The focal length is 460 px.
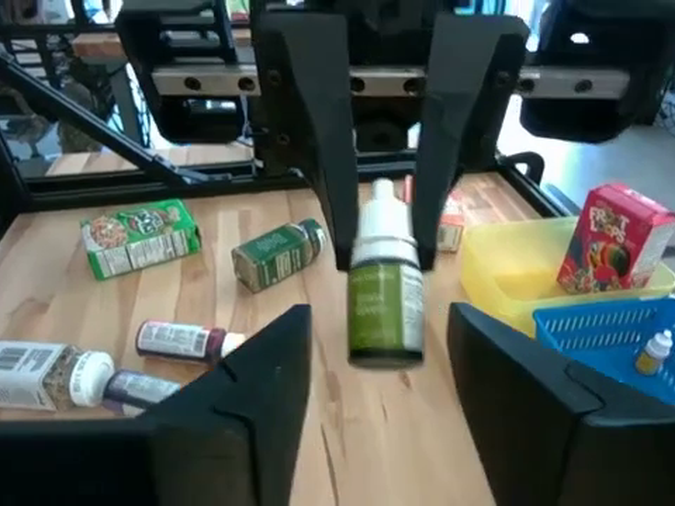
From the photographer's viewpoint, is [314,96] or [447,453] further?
[447,453]

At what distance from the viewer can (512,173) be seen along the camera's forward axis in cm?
71.7

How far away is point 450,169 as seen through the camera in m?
0.122

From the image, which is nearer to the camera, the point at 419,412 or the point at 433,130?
the point at 433,130

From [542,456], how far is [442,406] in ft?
1.155

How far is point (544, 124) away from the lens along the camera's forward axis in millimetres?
182

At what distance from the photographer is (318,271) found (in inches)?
21.34

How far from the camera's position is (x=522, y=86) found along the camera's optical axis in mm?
161

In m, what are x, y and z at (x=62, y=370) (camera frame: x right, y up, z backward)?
(-0.225, -0.096, -0.377)

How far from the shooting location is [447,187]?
0.393ft

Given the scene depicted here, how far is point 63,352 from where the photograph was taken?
0.388m

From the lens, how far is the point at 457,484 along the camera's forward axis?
344mm

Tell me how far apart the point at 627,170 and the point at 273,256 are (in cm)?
274.5

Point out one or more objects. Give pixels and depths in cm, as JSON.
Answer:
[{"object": "green bottle", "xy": [386, 304], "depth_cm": 9.9}]

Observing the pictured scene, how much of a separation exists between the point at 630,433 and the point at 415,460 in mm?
343

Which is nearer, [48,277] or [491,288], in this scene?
[491,288]

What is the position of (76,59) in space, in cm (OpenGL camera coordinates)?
(-87.4, 64.9, -153.2)

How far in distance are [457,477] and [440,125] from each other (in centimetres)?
30.9
